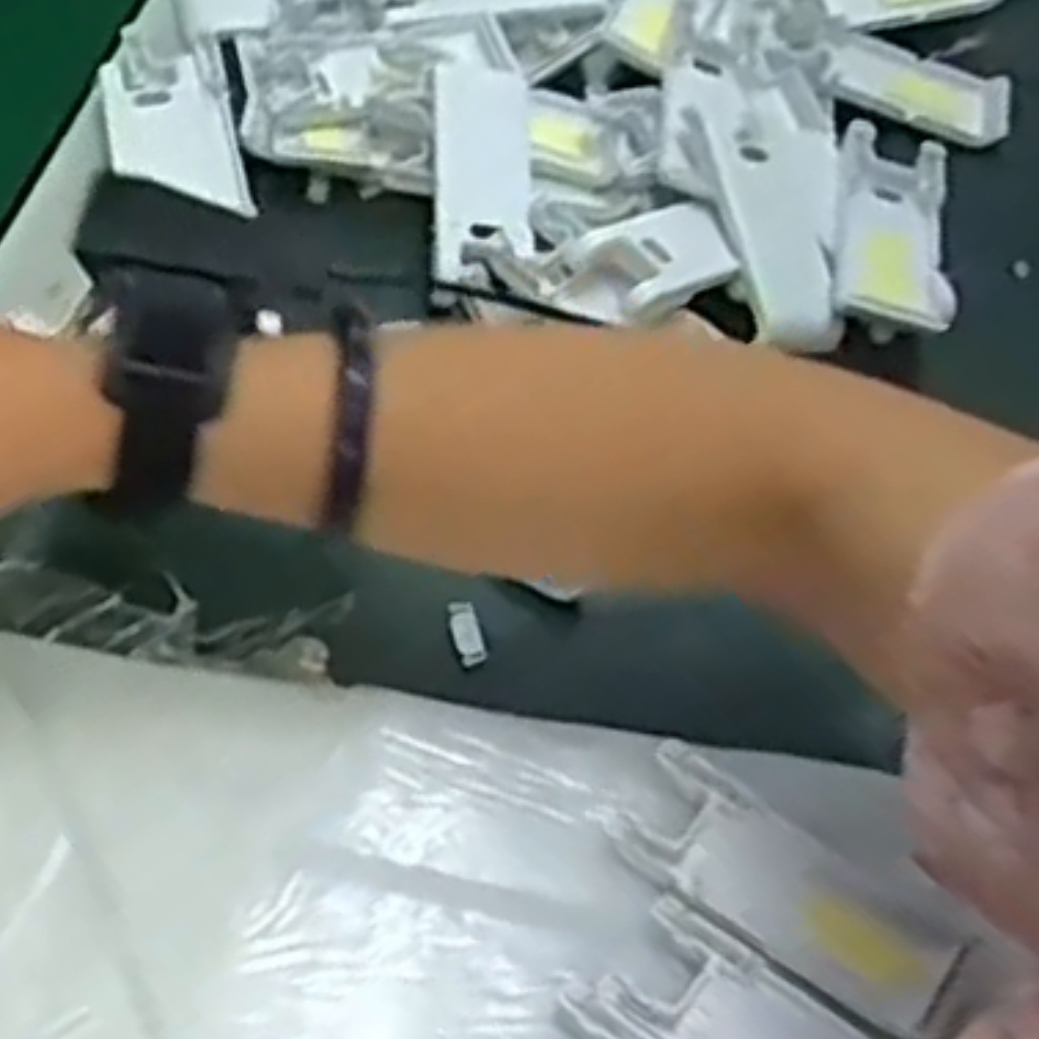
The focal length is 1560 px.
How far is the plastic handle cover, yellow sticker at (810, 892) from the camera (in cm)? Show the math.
Endpoints: (612, 821), (926, 1034)
Actual size ≈ 11.0 cm
Size in pixels = √((926 - 612)² + (1034 - 821)²) = 379 px
Distance from the camera = focal length · actual size / size in pixels = 1560 · 11.0 / 379 = 45.3 cm
